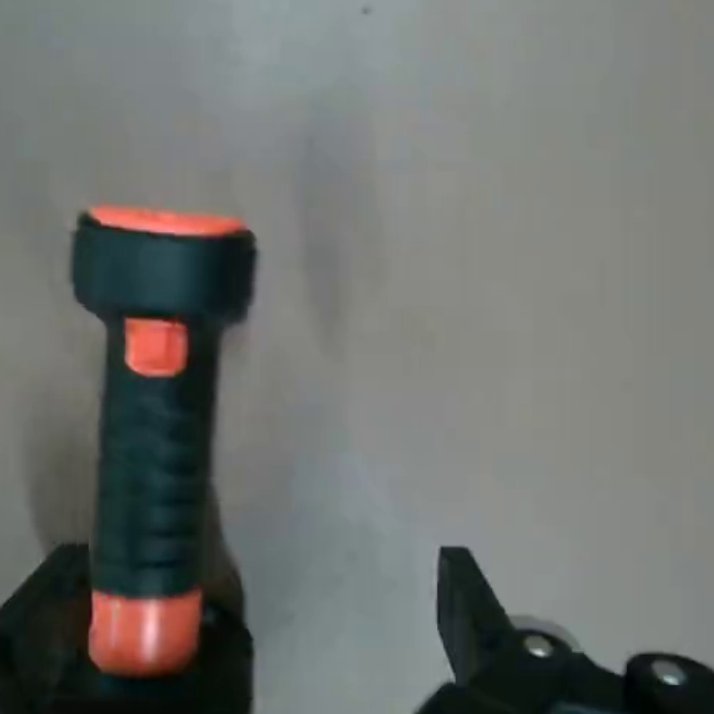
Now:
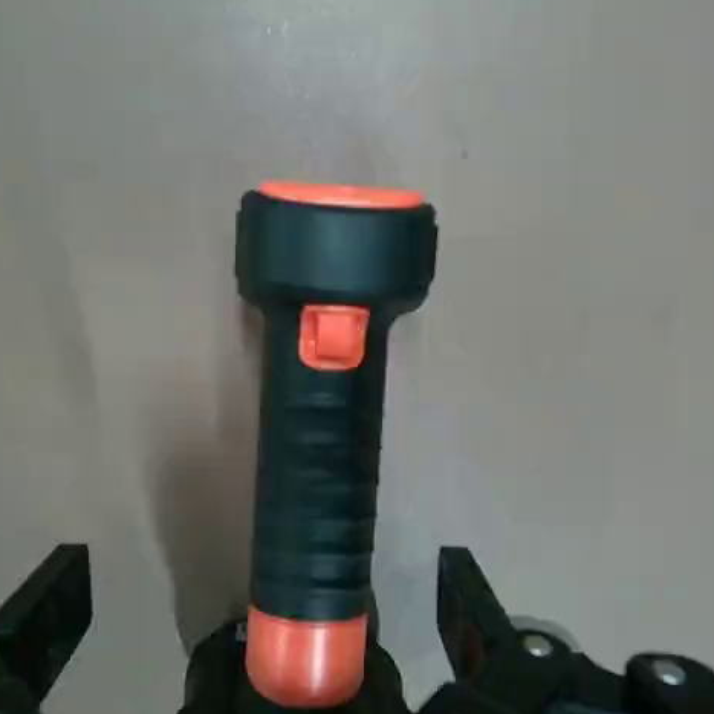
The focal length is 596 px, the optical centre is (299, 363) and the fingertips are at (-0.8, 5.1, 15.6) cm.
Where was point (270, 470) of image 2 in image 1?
[106, 460]
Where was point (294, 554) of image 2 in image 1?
[124, 537]
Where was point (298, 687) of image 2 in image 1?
[130, 658]
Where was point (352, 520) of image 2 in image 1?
[178, 508]
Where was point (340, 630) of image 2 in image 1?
[170, 607]
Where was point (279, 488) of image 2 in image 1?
[111, 477]
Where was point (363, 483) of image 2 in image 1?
[188, 476]
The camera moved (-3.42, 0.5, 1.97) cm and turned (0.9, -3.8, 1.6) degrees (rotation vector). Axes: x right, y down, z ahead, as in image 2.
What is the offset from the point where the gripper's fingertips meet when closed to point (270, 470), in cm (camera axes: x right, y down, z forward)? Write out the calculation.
In image 1: (106, 460)
Lens distortion: small
Corrected for the turn = (106, 460) rotated by (-0.9, 3.8, -1.6) degrees = (151, 472)
Parallax in x = 151 - 270 = -119 px
Pixels from centre = 151 - 299 = -148 px
Depth = (focal length * move right - pixels from centre * move ahead) / parallax = (596 * (-3.42) - (-148) * 1.97) / (-119) = (-2038.32 - (-291.56)) / (-119) = -1746.76 / (-119) = 14.7 cm
Right of the camera = (x - centre x) * depth / focal length = (270 - 299) * 14.7 / 596 = -0.7 cm
Down from the camera = (y - centre y) * depth / focal length = (470 - 363) * 14.7 / 596 = 2.6 cm
From the fingertips = (right, down, depth) - fingertips = (-0.7, 2.6, 14.7) - (-0.8, 5.1, 15.6) = (0.1, -2.5, -0.9) cm
Is that point where the fingertips would close? no
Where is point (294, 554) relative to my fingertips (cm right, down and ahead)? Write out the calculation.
In image 1: (124, 537)
Lens distortion: small
Corrected for the turn = (124, 537) rotated by (-0.9, 3.8, -1.6) degrees = (170, 548)
Parallax in x = 170 - 294 = -124 px
Pixels from centre = 170 - 299 = -129 px
Depth = (focal length * move right - pixels from centre * move ahead) / parallax = (596 * (-3.42) - (-129) * 1.97) / (-124) = (-2038.32 - (-254.13)) / (-124) = -1784.19 / (-124) = 14.4 cm
Right of the camera = (x - centre x) * depth / focal length = (294 - 299) * 14.4 / 596 = -0.1 cm
Down from the camera = (y - centre y) * depth / focal length = (554 - 363) * 14.4 / 596 = 4.6 cm
From the fingertips = (right, down, depth) - fingertips = (-0.1, 4.6, 14.4) - (-0.8, 5.1, 15.6) = (0.7, -0.5, -1.2) cm
Is that point where the fingertips would close? yes
